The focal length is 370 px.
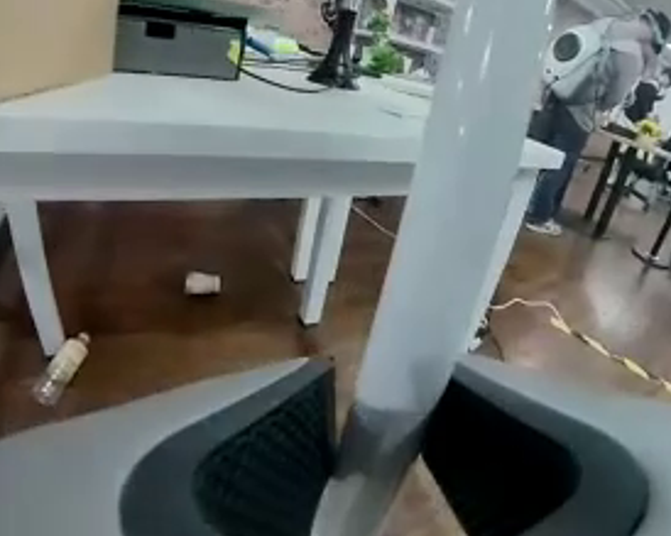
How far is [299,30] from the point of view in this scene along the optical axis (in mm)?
2772

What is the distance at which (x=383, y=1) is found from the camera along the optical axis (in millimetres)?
2746

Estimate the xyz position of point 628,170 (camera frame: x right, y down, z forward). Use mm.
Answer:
(2115, -617, 2137)

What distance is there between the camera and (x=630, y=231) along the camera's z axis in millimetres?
2692

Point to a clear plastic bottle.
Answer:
(62, 365)

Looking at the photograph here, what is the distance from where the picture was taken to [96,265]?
3.975ft

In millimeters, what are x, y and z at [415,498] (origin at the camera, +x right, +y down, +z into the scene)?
(170, 536, 808)

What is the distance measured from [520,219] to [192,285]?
1017mm

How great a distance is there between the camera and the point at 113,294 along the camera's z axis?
112.7 centimetres

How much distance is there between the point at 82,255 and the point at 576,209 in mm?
3547

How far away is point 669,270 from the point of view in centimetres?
209.5

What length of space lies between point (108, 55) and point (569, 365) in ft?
5.016

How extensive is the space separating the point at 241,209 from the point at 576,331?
5.316ft

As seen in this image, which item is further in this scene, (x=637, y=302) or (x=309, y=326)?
(x=637, y=302)

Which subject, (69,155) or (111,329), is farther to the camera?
(111,329)

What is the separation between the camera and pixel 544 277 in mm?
1749

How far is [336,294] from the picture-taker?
1.367 meters

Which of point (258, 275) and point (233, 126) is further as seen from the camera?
point (258, 275)
